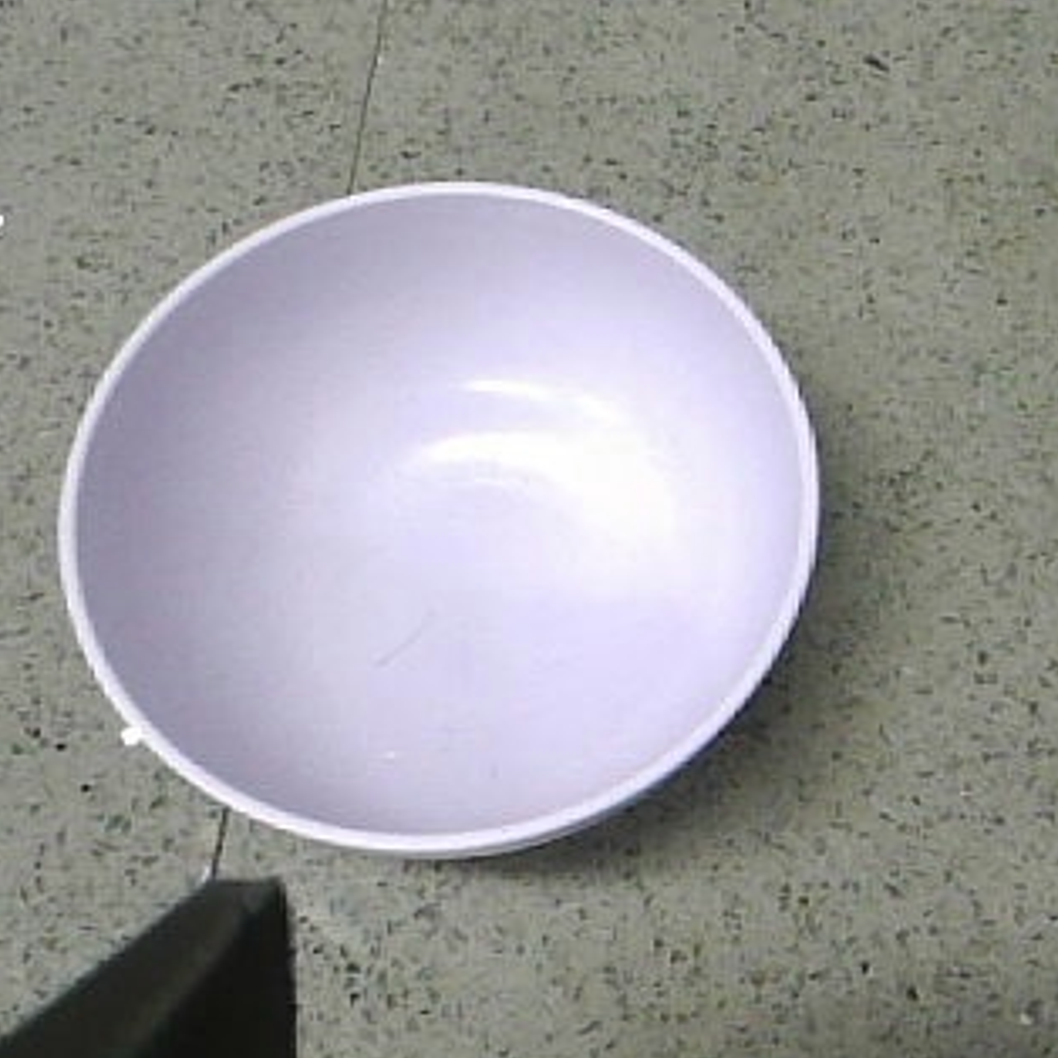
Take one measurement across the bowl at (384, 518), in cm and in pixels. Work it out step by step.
True span ≈ 13.4 cm
Endpoints: (62, 518), (817, 518)
Apparent span = 817 - 62 = 755 px
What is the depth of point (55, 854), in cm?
33.1
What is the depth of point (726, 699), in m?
0.282
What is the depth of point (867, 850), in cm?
33.4
